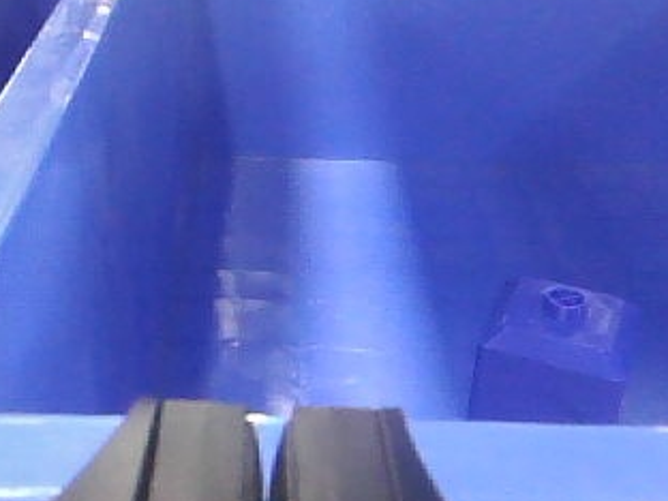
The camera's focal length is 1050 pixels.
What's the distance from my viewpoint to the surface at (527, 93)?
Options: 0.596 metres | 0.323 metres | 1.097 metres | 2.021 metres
0.596 metres
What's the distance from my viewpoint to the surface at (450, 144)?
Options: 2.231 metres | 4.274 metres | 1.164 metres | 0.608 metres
0.608 metres
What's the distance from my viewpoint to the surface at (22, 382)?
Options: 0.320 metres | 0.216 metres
0.216 metres
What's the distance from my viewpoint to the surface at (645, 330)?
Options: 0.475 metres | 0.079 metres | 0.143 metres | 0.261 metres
0.475 metres
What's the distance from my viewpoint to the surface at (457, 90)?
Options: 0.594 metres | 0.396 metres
0.594 metres
